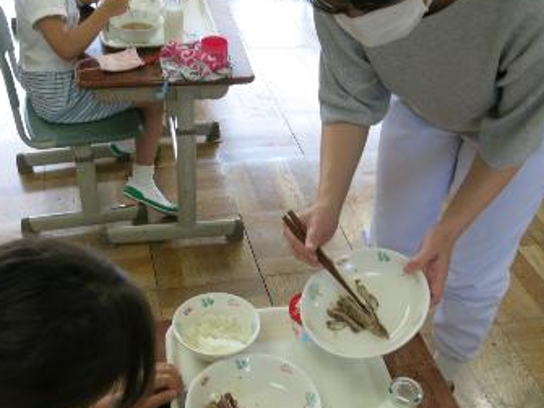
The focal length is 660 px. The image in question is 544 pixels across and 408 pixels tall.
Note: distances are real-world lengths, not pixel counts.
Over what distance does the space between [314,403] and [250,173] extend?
1.91 metres

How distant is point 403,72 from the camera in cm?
124

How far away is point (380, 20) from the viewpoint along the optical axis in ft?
3.19

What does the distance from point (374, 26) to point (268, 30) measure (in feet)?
10.3

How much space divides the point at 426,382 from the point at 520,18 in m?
0.59

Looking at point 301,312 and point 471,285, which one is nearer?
point 301,312

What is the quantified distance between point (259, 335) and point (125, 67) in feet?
3.61

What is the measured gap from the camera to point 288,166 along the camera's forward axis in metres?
2.94

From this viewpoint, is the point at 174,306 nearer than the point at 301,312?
No

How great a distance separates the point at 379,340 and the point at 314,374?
0.13 m

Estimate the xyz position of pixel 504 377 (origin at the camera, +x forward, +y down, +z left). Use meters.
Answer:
(2.05, 0.54, -0.73)

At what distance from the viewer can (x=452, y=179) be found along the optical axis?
155 centimetres

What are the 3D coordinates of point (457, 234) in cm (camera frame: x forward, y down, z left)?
(125, 6, -35)

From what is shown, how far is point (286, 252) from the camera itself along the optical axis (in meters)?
2.47

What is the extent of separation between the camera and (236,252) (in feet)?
8.10

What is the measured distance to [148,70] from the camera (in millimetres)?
2013

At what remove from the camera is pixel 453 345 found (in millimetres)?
1720

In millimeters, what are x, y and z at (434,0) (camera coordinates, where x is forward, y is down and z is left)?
(1070, -313, -252)

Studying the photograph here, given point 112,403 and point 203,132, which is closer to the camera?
point 112,403

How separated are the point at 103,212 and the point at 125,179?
0.34 metres

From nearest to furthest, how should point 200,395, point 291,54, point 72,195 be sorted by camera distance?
point 200,395 < point 72,195 < point 291,54

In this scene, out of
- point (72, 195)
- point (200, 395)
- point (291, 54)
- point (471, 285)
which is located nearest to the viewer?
point (200, 395)

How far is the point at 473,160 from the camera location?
4.67 feet
